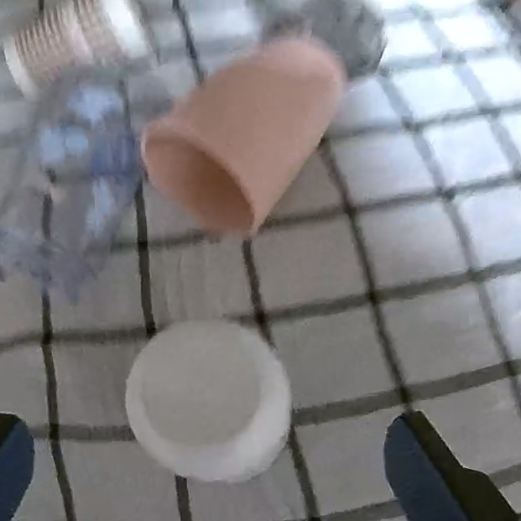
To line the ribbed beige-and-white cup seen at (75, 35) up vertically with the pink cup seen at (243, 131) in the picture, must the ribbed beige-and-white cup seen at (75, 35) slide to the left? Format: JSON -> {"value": "no"}
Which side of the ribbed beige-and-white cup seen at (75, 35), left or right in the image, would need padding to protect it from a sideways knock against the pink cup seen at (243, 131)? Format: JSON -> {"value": "right"}
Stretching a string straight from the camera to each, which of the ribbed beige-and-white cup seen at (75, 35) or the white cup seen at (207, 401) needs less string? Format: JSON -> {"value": "the white cup"}
